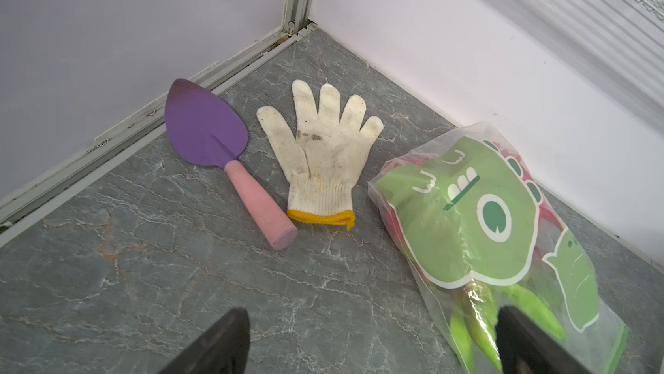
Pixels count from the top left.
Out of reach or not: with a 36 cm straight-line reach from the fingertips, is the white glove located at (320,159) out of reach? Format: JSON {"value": false}
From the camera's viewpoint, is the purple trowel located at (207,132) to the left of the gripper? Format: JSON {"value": true}
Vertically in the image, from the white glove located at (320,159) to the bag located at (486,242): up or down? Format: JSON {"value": "down"}
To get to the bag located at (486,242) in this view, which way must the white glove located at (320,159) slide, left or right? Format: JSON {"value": "right"}
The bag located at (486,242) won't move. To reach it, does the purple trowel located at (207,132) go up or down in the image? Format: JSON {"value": "down"}
